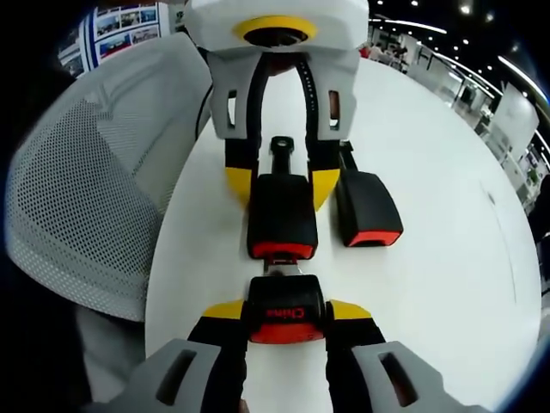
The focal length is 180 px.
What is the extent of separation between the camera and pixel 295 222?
0.448 feet

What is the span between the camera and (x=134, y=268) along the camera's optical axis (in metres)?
0.131

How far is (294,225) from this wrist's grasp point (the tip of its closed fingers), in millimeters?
53

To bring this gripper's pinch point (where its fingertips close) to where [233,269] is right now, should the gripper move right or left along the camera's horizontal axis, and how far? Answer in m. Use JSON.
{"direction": "left", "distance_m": 0.044}

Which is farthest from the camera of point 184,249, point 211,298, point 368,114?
point 368,114

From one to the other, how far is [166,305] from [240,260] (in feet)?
0.269

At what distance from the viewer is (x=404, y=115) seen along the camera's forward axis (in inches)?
13.58

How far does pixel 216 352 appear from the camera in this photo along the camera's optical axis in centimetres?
5.1

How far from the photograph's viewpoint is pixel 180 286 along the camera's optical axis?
13.2 centimetres

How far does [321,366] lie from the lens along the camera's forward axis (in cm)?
10.3

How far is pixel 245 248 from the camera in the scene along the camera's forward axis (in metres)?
0.155

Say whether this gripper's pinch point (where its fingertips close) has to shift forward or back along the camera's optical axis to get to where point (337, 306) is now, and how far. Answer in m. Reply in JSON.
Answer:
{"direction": "back", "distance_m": 0.034}

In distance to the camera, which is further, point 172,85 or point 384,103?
point 384,103

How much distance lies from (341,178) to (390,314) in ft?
0.458

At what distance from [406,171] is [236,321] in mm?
280

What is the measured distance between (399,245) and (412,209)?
62mm

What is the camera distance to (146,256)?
147 millimetres

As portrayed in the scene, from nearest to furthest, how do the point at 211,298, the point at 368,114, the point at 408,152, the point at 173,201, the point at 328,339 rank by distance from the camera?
1. the point at 328,339
2. the point at 211,298
3. the point at 173,201
4. the point at 408,152
5. the point at 368,114

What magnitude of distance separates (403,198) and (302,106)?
0.240 metres

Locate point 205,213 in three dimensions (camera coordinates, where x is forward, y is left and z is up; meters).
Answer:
(0.172, 0.075, -0.001)

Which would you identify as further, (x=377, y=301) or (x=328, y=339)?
(x=377, y=301)

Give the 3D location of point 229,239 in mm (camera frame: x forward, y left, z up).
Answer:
(159, 46, -24)

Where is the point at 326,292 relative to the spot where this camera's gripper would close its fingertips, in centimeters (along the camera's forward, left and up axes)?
(1.1, -3.3, -0.4)

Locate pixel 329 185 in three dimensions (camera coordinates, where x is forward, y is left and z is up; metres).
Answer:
(0.146, -0.040, 0.023)

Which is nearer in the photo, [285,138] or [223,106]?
[223,106]

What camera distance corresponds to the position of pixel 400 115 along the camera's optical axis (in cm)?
33.8

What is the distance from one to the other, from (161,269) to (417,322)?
0.250 m
